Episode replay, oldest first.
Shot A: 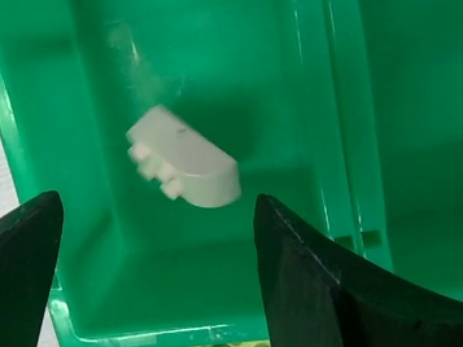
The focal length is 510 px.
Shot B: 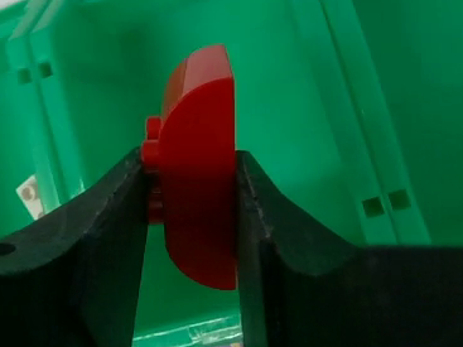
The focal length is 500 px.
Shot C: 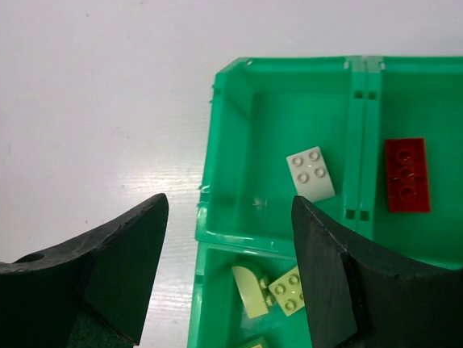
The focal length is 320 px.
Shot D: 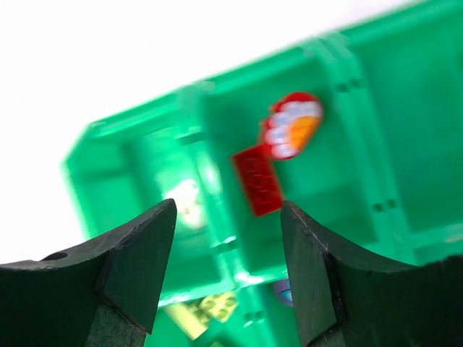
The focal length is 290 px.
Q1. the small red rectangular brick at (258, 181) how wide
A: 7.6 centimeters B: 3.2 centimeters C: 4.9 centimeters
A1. B

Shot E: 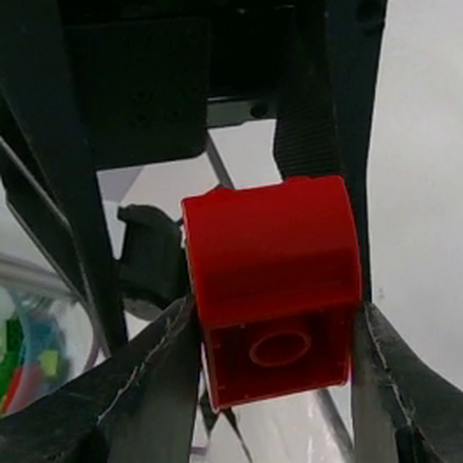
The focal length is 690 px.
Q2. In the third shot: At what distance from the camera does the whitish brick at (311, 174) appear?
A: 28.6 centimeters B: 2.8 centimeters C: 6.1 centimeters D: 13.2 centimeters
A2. A

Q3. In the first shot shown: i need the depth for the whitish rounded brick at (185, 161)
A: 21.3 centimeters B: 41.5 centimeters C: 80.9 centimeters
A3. A

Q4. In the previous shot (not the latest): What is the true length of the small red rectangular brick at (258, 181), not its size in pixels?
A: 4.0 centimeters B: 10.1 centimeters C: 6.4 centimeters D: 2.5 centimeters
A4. C

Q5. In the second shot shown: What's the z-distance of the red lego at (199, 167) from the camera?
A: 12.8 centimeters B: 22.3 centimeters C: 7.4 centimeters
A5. A

